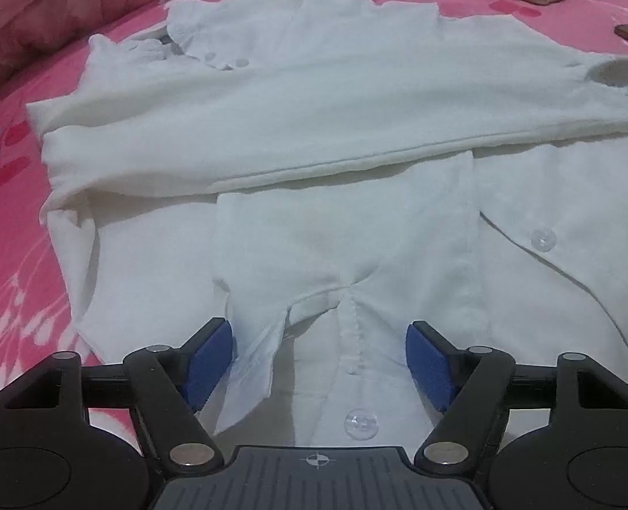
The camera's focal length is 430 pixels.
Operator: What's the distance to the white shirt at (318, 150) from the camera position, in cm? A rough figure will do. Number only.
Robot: 23
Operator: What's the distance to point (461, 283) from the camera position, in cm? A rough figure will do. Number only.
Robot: 17
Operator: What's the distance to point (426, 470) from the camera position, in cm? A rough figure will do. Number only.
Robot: 6
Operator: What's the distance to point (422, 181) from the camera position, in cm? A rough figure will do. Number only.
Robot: 21
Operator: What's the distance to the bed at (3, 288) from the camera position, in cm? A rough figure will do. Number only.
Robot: 21
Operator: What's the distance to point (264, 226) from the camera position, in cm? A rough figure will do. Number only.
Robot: 21
